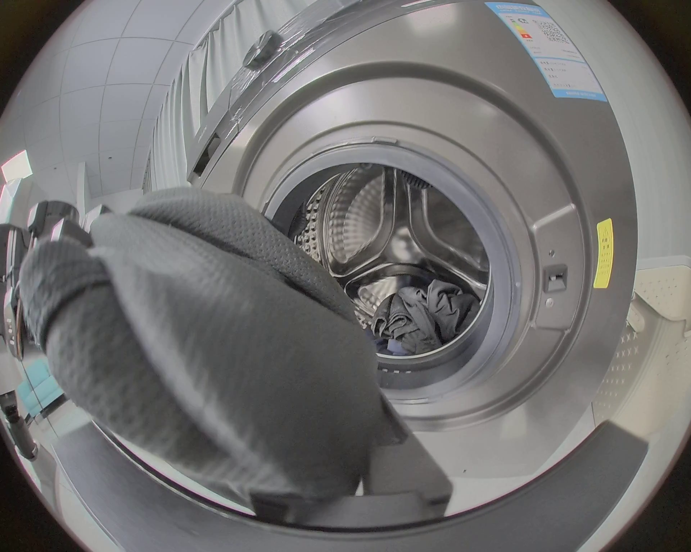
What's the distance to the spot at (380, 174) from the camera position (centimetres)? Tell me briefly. From the lens, the spot at (380, 174) is about 41.8 centimetres away.
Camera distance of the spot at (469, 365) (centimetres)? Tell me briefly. The spot at (469, 365) appears at a camera distance of 16.0 centimetres.
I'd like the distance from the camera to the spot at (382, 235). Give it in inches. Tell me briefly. Relative to the camera, the spot at (382, 235) sits at a depth of 17.7 inches.
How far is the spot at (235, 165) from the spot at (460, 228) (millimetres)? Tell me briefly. Going straight from the spot at (235, 165) to the spot at (460, 228) covers 435 millimetres.
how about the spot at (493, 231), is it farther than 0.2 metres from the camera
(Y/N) N
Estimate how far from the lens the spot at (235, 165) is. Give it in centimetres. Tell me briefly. Measured from the camera, the spot at (235, 165) is 21.5 centimetres away.
